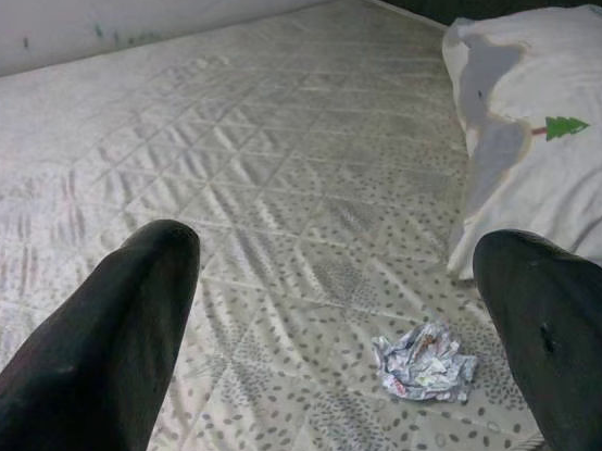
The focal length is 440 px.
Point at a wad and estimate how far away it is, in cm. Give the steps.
Position in the image: (426, 359)
Edges: (376, 359), (476, 364)
Span in pixels = √((476 − 376)² + (364 − 359)²) = 100 px
Actual span ≈ 9.4 cm
Depth = focal length × actual span ÷ span in pixels = 440 × 9.4 ÷ 100 = 41.4 cm
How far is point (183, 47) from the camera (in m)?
1.201
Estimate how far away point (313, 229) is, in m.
0.601
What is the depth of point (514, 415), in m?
0.393
